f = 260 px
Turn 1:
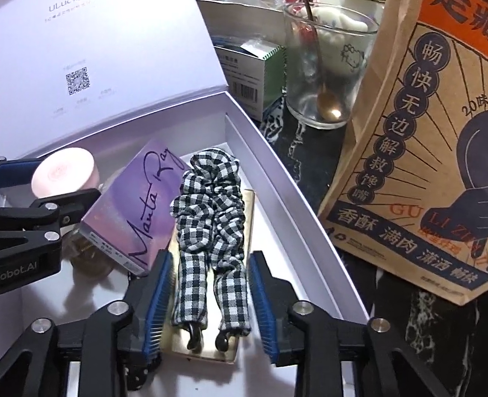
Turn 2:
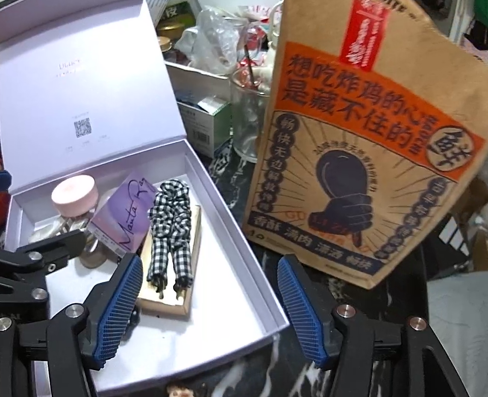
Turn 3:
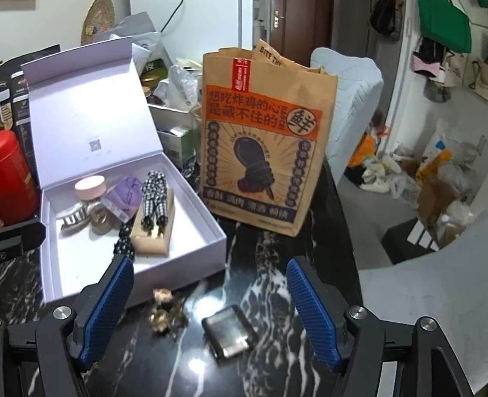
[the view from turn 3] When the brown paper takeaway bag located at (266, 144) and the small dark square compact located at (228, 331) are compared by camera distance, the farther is the brown paper takeaway bag.
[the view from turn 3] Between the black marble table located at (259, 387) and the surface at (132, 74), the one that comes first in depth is the black marble table located at (259, 387).
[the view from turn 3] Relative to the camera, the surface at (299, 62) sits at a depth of 345.4 cm.
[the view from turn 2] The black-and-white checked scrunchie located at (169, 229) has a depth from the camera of 20.4 cm.
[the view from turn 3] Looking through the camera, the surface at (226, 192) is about 37.2 cm away.
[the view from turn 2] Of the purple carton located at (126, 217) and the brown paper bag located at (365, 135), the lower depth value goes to the brown paper bag.
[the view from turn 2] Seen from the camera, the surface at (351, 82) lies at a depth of 12.8 cm.
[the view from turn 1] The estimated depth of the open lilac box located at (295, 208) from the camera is 14.7 cm.
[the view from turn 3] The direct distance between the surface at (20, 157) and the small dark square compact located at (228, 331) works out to 41.9 cm.
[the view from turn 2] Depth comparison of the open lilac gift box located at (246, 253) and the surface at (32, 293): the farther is the open lilac gift box located at (246, 253).
